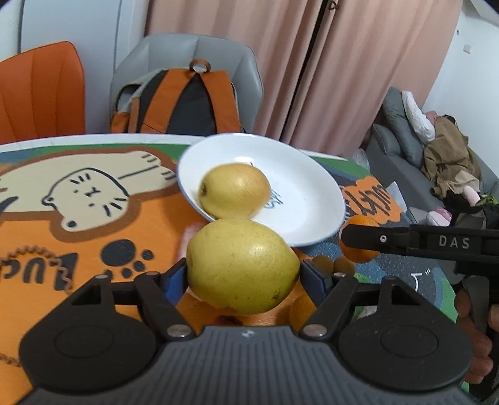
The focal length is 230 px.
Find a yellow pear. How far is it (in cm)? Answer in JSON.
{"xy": [243, 269], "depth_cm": 11.1}
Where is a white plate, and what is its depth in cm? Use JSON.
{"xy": [305, 207], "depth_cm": 30.4}
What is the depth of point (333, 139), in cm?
177.1
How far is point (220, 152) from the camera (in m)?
0.314
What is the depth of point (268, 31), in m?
1.081
